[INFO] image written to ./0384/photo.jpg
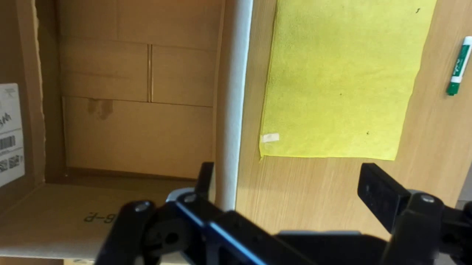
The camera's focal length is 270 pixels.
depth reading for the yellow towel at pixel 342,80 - 22 inches
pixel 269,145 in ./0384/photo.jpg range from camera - 23 inches
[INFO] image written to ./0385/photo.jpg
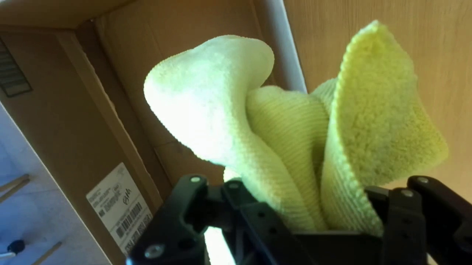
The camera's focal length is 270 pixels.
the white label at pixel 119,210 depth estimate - 18 inches
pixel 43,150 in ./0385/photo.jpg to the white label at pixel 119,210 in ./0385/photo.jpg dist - 6 inches
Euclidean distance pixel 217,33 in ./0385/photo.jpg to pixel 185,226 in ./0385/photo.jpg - 19 inches
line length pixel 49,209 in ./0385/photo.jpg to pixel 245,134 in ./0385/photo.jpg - 85 inches
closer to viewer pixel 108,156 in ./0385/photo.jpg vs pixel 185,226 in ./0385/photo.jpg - Pixel 185,226 in ./0385/photo.jpg
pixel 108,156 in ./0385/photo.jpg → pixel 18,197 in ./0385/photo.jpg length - 72 inches
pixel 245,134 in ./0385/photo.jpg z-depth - 5 inches
